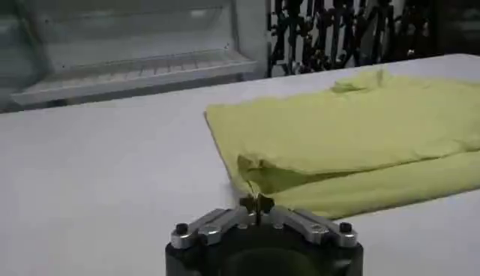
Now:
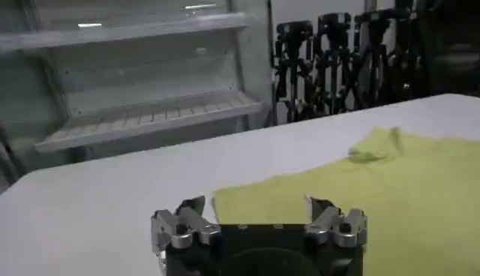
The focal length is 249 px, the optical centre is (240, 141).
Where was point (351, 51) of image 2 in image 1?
[356, 13]
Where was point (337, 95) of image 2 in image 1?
[337, 60]
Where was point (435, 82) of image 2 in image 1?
[442, 45]
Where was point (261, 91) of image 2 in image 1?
[257, 52]
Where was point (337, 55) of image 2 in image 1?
[341, 15]
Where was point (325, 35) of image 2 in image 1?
out of view
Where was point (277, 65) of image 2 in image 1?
[274, 25]
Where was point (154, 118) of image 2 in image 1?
[143, 74]
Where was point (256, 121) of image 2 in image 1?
hidden
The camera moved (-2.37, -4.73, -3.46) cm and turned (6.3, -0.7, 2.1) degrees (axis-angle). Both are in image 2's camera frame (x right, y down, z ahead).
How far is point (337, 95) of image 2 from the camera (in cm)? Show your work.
Match in image 1: (337, 60)
Lens distortion: small
Corrected for the turn = (337, 60) rotated by (-6.3, 0.7, -2.1) degrees = (335, 86)
Disparity in y = 86 - 95 = -9 px, too small to triangulate
Depth by eye ≈ 146.9 cm
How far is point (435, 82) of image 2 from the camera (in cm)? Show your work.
Match in image 1: (442, 45)
Lens distortion: small
Corrected for the turn = (442, 45) rotated by (-6.3, 0.7, -2.1) degrees = (436, 67)
Disparity in y = 67 - 82 = -15 px
Pixels from centre = 67 - 141 = -74 px
Depth = (focal length · move down - pixels from centre · move ahead) / disparity = (249 · (-4.73) - (-74) · (-3.46)) / (-15) = (-1177.77 - 256.04) / (-15) = -1433.81 / (-15) = 95.6 cm
